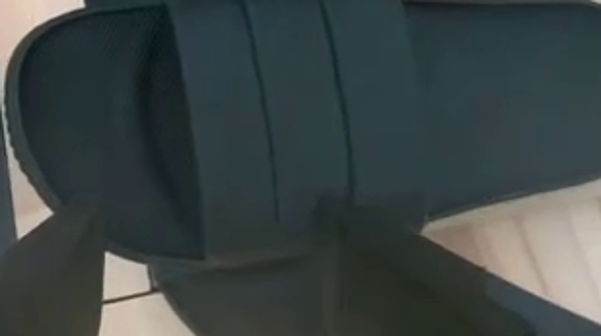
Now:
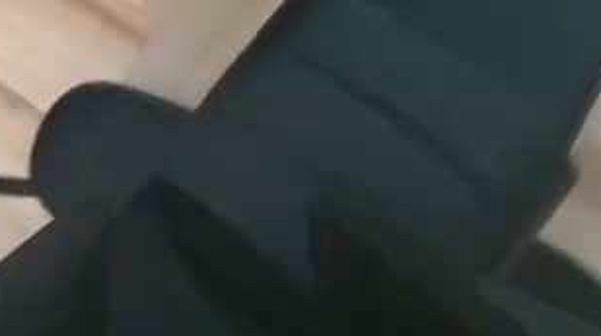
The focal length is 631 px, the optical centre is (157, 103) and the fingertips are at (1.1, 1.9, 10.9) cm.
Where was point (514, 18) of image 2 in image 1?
[499, 109]
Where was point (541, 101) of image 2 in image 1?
[457, 174]
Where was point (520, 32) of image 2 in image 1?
[493, 120]
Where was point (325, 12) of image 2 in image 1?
out of view
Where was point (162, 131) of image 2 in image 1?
out of view
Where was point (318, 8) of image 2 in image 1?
out of view
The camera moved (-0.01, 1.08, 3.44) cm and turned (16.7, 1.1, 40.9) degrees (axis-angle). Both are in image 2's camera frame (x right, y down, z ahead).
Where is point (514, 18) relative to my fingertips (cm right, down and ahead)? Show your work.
Same point in image 1: (499, 109)
Lens distortion: small
With the camera's turn undone = (499, 109) rotated by (-16.7, -1.1, -40.9) degrees = (465, 59)
Disparity in x = 465 - 514 = -49 px
Pixels from centre = 465 - 157 = 308 px
Depth = (focal length · move right - pixels from centre · move ahead) / disparity = (631 · (-0.01) - 308 · 3.44) / (-49) = (-6.31 - 1059.52) / (-49) = -1065.83 / (-49) = 21.8 cm
Right of the camera ≈ 12.5 cm
Down from the camera ≈ -3.0 cm
From the fingertips = (right, down, depth) - fingertips = (12.5, -3.0, 21.8) - (1.1, 1.9, 10.9) = (11.4, -4.9, 10.9) cm
Between the fingers? no
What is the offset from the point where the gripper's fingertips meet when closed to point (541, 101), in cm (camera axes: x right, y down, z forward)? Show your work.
Same point in image 1: (457, 174)
Lens distortion: small
With the camera's turn undone = (457, 174) rotated by (-16.7, -1.1, -40.9) degrees = (486, 132)
Disparity in x = 486 - 541 = -55 px
Pixels from centre = 486 - 157 = 329 px
Depth = (focal length · move right - pixels from centre · move ahead) / disparity = (631 · (-0.01) - 329 · 3.44) / (-55) = (-6.31 - 1131.76) / (-55) = -1138.07 / (-55) = 20.7 cm
Right of the camera ≈ 12.8 cm
Down from the camera ≈ -0.1 cm
From the fingertips = (right, down, depth) - fingertips = (12.8, -0.1, 20.7) - (1.1, 1.9, 10.9) = (11.7, -2.0, 9.8) cm
Between the fingers? no
